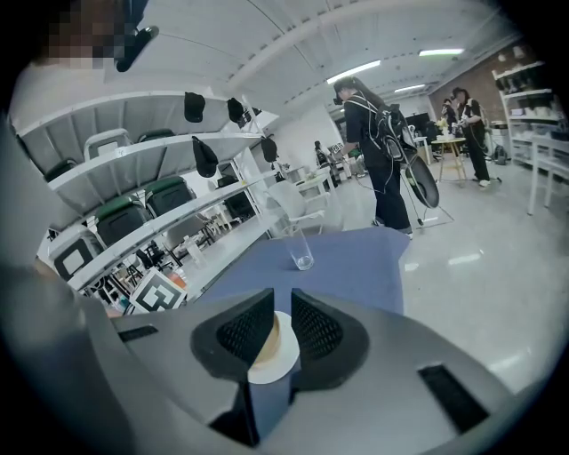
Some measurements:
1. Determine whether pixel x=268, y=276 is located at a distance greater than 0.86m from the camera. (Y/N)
N
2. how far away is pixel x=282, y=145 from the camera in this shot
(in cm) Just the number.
470.3
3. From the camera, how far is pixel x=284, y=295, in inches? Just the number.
13.0
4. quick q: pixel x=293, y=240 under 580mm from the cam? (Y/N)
Y
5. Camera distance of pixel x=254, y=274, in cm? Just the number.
48.0
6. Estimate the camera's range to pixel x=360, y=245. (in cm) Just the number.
36.9
